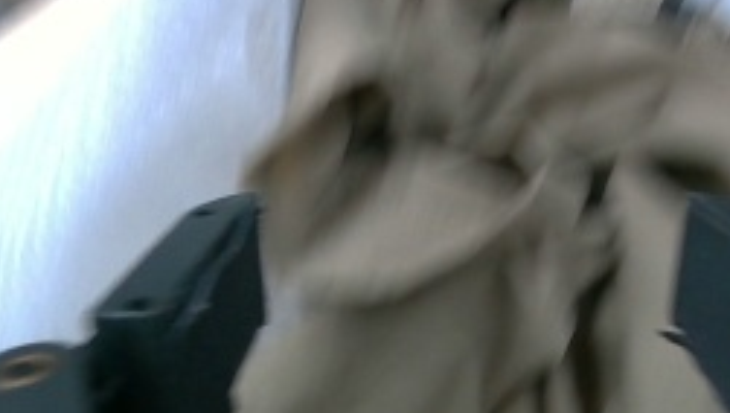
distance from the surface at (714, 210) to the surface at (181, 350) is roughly seven centimetres
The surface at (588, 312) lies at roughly twenty-one centimetres from the camera.
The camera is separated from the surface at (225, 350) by nine centimetres.
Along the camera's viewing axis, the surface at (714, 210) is nine centimetres out.
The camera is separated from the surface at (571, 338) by twenty-one centimetres.
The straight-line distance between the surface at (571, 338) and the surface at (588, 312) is one centimetre.
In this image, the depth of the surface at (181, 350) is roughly seven centimetres.
